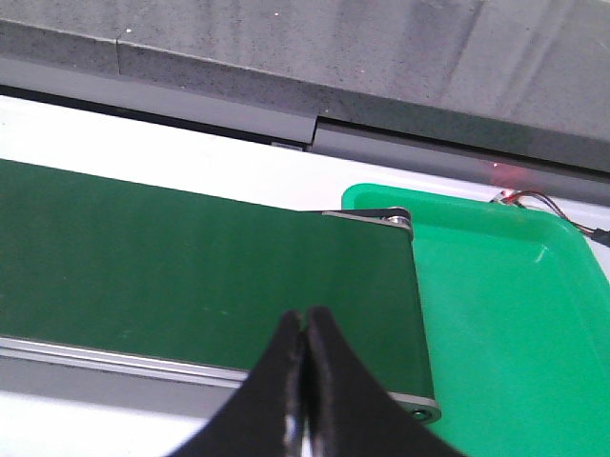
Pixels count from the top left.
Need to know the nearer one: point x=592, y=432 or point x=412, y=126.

point x=592, y=432

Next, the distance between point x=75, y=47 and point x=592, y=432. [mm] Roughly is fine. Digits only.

582

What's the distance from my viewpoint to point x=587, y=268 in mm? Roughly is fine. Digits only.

464

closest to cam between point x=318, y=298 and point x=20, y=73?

point x=318, y=298

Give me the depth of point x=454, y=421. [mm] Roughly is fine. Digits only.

350

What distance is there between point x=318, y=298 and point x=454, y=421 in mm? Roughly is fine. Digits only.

139

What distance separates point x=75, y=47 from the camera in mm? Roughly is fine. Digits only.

487

